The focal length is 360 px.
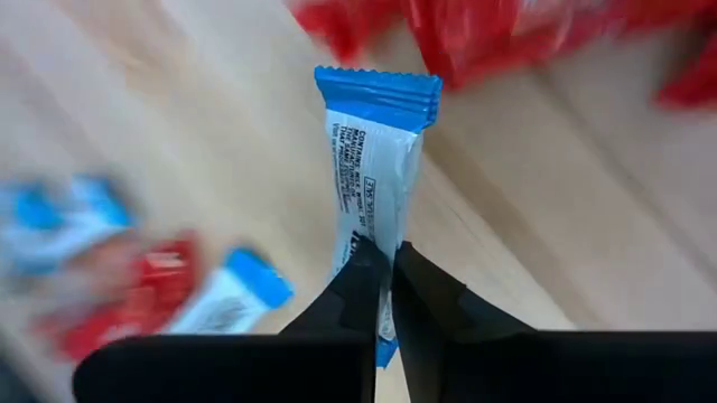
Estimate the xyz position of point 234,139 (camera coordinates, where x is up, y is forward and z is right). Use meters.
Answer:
(0.028, 0.168, -0.056)

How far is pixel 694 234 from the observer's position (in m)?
0.121

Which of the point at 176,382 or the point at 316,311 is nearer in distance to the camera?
the point at 176,382

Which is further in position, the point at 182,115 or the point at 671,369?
the point at 182,115

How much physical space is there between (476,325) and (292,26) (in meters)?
0.135

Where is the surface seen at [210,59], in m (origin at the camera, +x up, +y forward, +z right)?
(0.063, 0.163, -0.066)

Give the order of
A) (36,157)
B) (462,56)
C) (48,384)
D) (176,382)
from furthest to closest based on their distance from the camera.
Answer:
(48,384) > (36,157) > (462,56) > (176,382)

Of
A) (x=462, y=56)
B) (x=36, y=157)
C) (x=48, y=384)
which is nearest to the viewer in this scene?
(x=462, y=56)

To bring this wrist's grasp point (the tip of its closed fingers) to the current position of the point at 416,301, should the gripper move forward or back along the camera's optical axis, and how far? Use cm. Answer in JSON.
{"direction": "back", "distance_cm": 3.0}

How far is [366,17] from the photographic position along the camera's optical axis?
12.2cm

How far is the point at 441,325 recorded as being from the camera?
0.064 metres

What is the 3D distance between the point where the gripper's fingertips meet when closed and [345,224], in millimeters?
18

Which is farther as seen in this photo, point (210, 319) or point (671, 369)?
point (210, 319)

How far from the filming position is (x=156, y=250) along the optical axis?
0.642ft

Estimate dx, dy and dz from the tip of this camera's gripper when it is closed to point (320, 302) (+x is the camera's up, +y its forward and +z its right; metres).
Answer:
(-0.001, -0.041, -0.017)

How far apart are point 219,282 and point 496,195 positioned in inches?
5.29

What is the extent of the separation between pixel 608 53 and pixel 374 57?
7.9cm

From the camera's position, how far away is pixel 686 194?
0.391ft

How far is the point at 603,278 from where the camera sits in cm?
13.3

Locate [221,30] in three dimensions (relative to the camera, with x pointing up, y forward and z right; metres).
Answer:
(0.074, 0.158, -0.059)

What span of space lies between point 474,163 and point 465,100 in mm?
24

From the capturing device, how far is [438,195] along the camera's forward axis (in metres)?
0.145

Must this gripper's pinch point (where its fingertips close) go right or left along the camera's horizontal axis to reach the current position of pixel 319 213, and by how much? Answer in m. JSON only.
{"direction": "left", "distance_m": 0.027}

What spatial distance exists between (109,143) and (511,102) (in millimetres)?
198

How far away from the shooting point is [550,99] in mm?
125

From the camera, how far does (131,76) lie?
179 millimetres

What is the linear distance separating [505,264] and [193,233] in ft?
0.494
